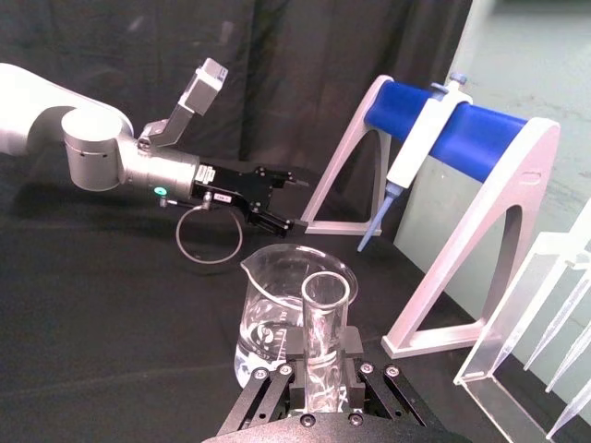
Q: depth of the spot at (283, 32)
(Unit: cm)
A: Looks like 80.6 cm.
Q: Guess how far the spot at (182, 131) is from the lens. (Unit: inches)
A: Around 15.5 in.
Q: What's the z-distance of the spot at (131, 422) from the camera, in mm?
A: Maybe 289 mm.
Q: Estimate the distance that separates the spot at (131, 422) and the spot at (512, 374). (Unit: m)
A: Approximately 0.413 m.
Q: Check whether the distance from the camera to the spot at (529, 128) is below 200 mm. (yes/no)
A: No
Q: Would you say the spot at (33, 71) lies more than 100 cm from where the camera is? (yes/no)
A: No
